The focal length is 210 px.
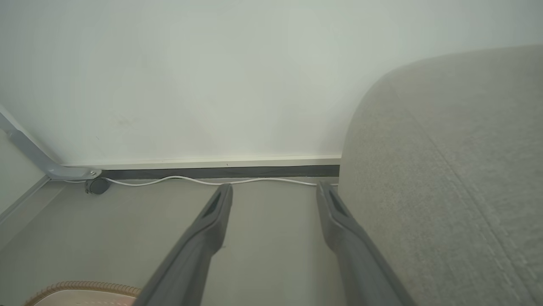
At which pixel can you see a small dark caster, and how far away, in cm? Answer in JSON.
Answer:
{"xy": [95, 185], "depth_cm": 67.8}

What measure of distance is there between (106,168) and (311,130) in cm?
68.3

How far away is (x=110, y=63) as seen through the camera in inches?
17.99

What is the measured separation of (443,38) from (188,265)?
0.508 m

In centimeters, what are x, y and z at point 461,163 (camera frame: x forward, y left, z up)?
(12.7, -11.9, 0.4)

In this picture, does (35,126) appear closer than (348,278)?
No

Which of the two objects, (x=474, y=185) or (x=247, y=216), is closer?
(x=474, y=185)

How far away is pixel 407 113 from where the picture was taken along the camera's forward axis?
190mm

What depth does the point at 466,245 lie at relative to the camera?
4.07 inches

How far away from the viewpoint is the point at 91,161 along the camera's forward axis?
2.305 feet

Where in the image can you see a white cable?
(203,182)

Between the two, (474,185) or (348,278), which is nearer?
(348,278)

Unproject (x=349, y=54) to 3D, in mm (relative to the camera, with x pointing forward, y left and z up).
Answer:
(391, -148, 217)

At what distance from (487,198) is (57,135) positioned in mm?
958

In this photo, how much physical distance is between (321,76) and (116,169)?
69.9 cm

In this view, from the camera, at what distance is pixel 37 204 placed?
669 mm

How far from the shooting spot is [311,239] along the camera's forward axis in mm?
469

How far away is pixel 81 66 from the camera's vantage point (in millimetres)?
468

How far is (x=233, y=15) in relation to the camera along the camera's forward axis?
0.369m

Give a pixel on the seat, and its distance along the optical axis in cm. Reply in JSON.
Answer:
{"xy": [445, 170], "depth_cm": 13.3}
